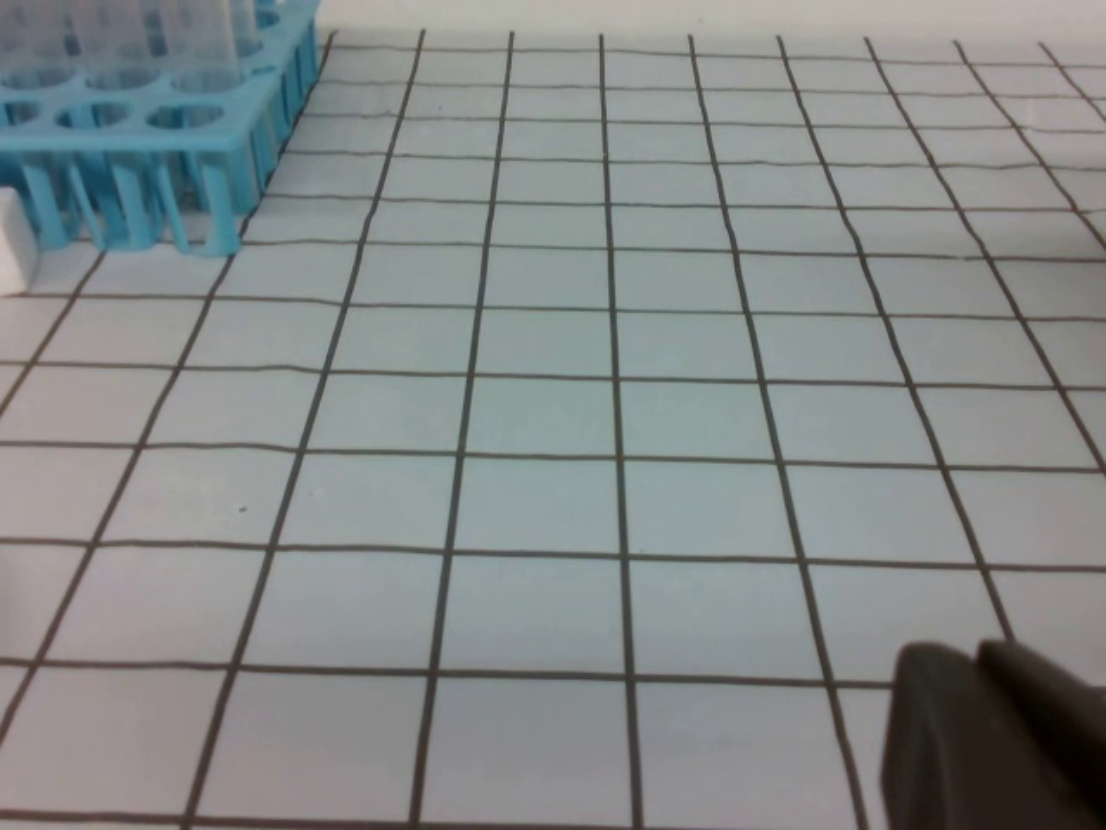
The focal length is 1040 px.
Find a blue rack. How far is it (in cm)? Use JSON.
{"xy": [116, 165], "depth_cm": 35.4}
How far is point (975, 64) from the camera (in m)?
0.527
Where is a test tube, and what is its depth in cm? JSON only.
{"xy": [109, 26], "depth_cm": 36.4}
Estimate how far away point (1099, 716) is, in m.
0.093
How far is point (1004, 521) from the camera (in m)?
0.291
